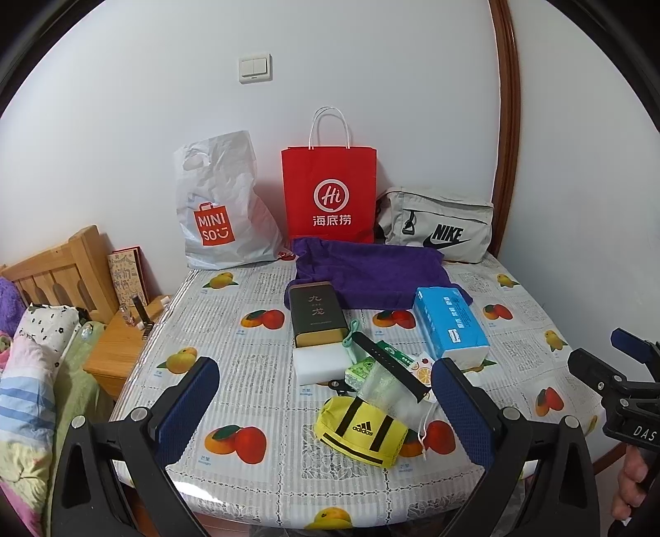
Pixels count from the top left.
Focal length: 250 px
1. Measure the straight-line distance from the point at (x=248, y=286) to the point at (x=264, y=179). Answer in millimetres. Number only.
325
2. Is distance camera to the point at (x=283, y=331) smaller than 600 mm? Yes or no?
Yes
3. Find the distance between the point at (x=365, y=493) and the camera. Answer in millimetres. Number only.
215
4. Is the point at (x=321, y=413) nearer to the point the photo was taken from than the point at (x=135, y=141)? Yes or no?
Yes
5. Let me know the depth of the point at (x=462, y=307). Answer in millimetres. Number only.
397
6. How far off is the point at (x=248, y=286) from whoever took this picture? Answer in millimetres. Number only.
550
